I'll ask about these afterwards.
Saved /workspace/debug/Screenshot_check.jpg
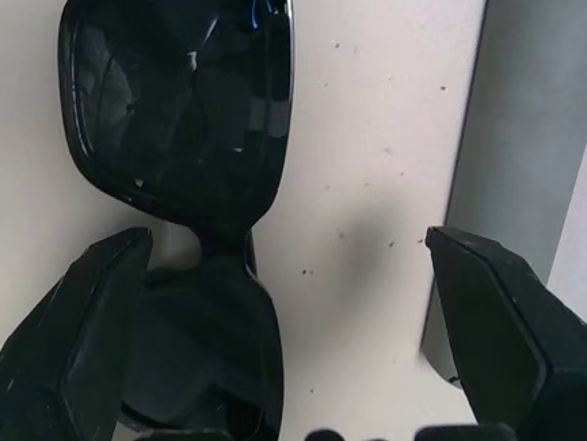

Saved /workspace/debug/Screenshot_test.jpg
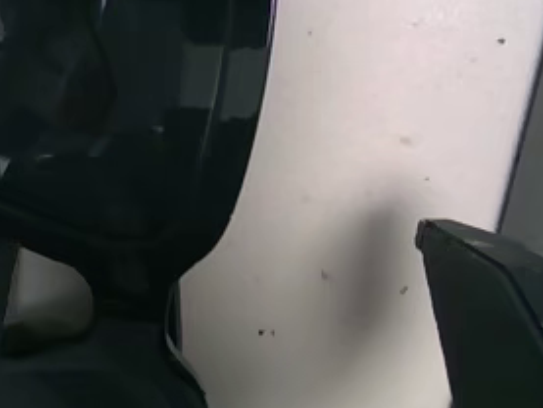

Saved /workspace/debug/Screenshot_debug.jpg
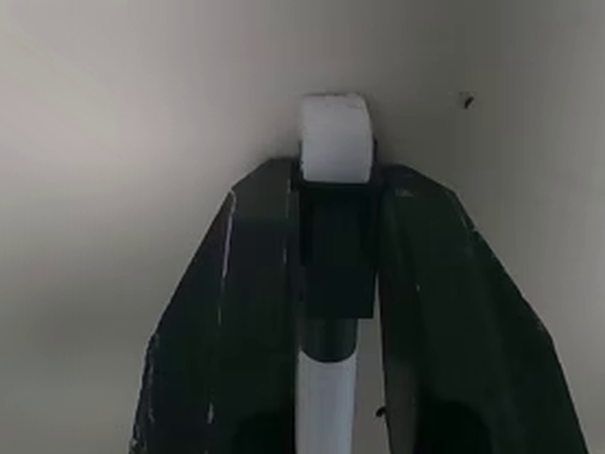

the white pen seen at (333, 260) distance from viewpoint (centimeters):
11.9
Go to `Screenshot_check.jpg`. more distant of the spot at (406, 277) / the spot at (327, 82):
spot at (406, 277)
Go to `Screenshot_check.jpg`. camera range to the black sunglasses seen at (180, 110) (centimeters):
11.5
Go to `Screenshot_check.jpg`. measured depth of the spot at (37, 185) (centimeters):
11.9
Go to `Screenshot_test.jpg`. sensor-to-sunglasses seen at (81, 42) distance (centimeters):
9.7
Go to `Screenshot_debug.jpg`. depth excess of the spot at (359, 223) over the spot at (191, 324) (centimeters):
2.4
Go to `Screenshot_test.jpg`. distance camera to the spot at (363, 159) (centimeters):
13.1
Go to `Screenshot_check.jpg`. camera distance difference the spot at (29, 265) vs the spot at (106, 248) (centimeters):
2.2
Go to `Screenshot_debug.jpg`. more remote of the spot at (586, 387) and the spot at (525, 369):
spot at (586, 387)
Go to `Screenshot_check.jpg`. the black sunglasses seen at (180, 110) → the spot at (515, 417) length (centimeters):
8.5
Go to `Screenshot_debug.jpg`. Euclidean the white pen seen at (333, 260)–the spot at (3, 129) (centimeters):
4.8
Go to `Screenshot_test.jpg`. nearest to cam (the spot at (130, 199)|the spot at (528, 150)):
spot at (130, 199)
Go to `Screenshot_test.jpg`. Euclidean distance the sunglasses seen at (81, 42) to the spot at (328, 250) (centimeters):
5.9
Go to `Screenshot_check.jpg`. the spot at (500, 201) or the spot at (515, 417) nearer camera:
spot at (515, 417)
